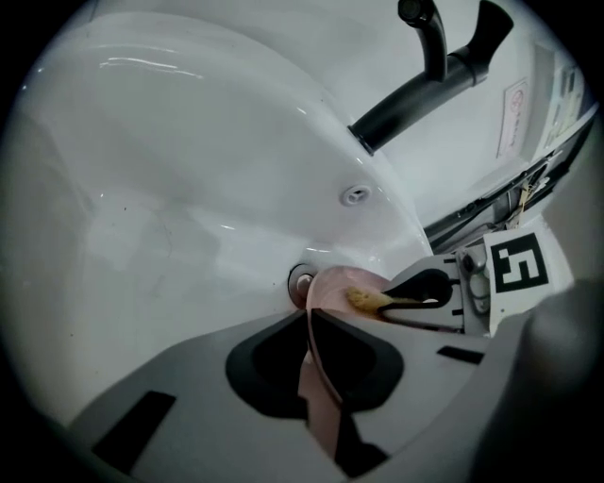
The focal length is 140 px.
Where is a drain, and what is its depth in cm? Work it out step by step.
Location: (303, 274)
Edge pixels: (293, 302), (306, 264)
Apparent span = √((306 - 293)² + (302 - 264)²) = 40 px
Real span ≈ 4.9 cm
Depth = focal length · real span / apparent span = 140 · 4.9 / 40 = 17.1 cm
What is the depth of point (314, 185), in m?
0.120
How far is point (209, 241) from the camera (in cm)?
11.0
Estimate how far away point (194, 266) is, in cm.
9.7
